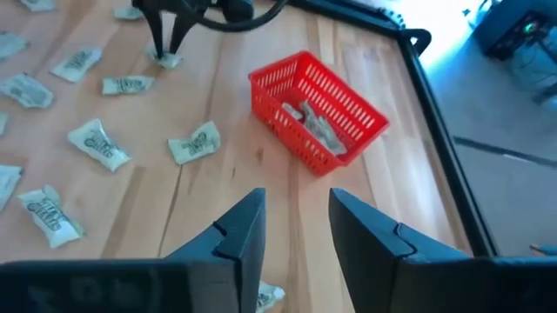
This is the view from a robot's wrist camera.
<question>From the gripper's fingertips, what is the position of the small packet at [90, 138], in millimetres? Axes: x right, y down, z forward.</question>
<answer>(-194, -35, 167)</answer>
